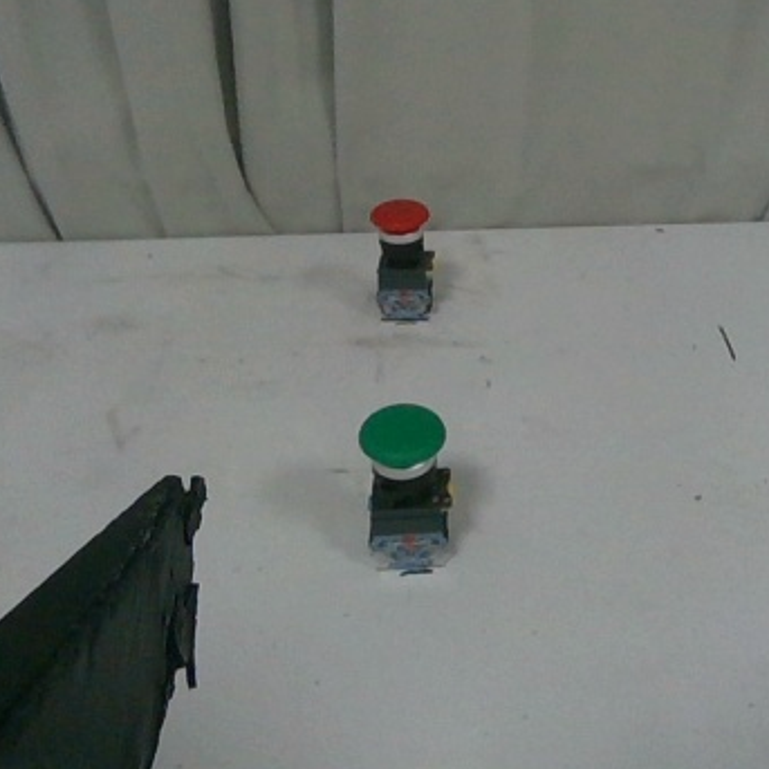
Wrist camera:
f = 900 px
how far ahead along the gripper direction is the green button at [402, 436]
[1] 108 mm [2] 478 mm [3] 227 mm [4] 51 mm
[3] 227 mm
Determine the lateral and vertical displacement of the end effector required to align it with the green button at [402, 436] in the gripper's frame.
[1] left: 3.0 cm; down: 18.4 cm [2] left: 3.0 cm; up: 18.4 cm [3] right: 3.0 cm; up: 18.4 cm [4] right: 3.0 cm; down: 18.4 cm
[1] left: 3.0 cm; down: 18.4 cm
